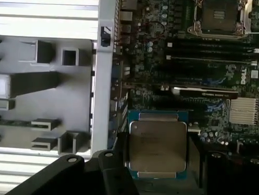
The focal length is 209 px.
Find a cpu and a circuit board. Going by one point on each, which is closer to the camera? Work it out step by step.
Cpu: at (157, 146), depth ≈ 15.6 cm
Circuit board: at (151, 41), depth ≈ 34.7 cm
Comparison: 15.6 < 34.7
Closer to the camera: cpu
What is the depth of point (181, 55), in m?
0.348
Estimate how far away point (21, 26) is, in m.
0.384
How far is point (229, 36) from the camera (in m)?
0.349
